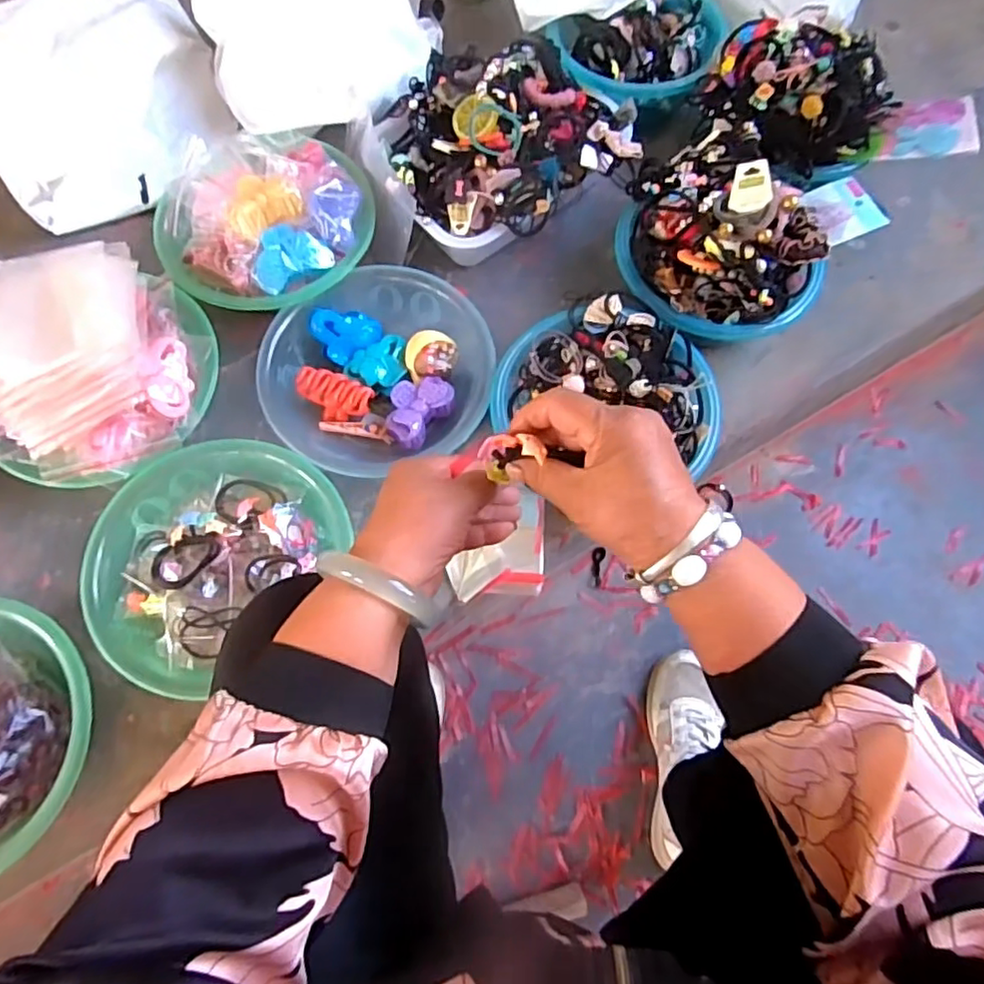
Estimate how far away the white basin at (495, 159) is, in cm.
73.6
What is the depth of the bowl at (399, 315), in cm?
68.4
